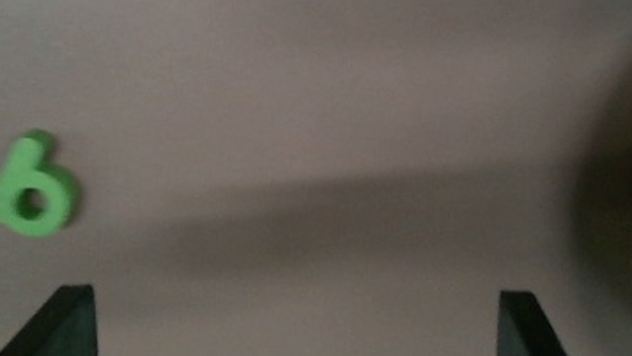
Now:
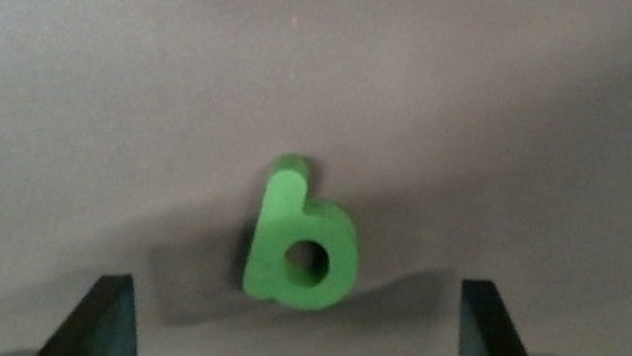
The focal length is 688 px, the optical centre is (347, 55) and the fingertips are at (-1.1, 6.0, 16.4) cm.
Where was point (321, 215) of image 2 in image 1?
[49, 173]
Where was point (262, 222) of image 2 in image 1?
[3, 170]
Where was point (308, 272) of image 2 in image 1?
[31, 210]
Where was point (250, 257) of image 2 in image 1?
out of view
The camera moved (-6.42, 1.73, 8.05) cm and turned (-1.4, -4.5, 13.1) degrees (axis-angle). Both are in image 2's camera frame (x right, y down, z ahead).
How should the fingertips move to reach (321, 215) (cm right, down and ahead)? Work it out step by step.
Same point in image 1: (49, 173)
Lens distortion: small
Without the rotation = (49, 173) rotated by (1.4, 4.5, -13.1) degrees = (143, 209)
Parallax in x = 143 - 321 = -178 px
Pixels from centre = 143 - 347 = -204 px
Depth = (focal length · move right - pixels from centre · move ahead) / parallax = (688 · (-6.42) - (-204) · 8.05) / (-178) = (-4416.96 - (-1642.2)) / (-178) = -2774.76 / (-178) = 15.6 cm
Right of the camera = (x - centre x) · depth / focal length = (321 - 347) · 15.6 / 688 = -0.6 cm
Down from the camera = (y - centre y) · depth / focal length = (215 - 55) · 15.6 / 688 = 3.6 cm
From the fingertips = (right, down, depth) - fingertips = (-0.6, 3.6, 15.6) - (-1.1, 6.0, 16.4) = (0.5, -2.4, -0.8) cm
Between the fingers? no
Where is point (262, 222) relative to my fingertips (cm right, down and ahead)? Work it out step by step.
Same point in image 1: (3, 170)
Lens distortion: small
Without the rotation = (3, 170) rotated by (1.4, 4.5, -13.1) degrees = (100, 215)
Parallax in x = 100 - 262 = -162 px
Pixels from centre = 100 - 347 = -247 px
Depth = (focal length · move right - pixels from centre · move ahead) / parallax = (688 · (-6.42) - (-247) · 8.05) / (-162) = (-4416.96 - (-1988.35)) / (-162) = -2428.61 / (-162) = 15.0 cm
Right of the camera = (x - centre x) · depth / focal length = (262 - 347) · 15.0 / 688 = -1.9 cm
Down from the camera = (y - centre y) · depth / focal length = (222 - 55) · 15.0 / 688 = 3.6 cm
From the fingertips = (right, down, depth) - fingertips = (-1.9, 3.6, 15.0) - (-1.1, 6.0, 16.4) = (-0.8, -2.4, -1.4) cm
Between the fingers? no
